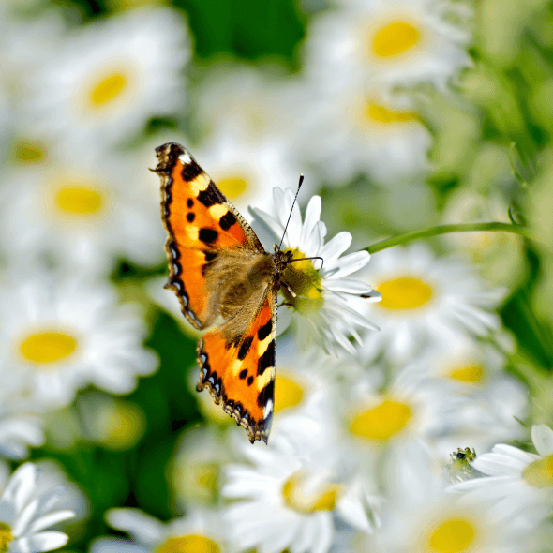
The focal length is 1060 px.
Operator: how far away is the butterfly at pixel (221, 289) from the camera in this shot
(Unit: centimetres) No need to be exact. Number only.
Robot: 18
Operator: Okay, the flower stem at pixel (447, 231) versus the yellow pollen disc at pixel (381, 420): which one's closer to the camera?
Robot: flower stem
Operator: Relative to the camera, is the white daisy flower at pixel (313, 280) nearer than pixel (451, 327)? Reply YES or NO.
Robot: YES
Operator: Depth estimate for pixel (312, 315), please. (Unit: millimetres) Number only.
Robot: 159
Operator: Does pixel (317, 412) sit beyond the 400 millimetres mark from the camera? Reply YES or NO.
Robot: NO
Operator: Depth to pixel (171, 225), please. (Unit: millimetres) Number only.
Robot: 171
